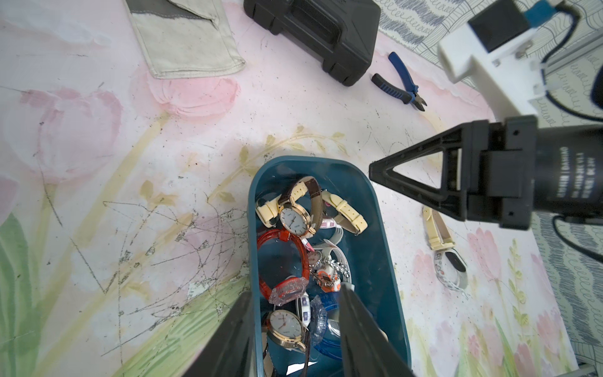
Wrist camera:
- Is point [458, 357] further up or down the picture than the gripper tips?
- Down.
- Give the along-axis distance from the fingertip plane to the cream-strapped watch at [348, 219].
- 15.8 cm.
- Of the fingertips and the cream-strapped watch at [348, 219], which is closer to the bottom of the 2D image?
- The fingertips.
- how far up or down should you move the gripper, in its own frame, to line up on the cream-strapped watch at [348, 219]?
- 7.0 cm down.
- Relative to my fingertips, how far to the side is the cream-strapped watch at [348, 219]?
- 6.5 cm to the right.
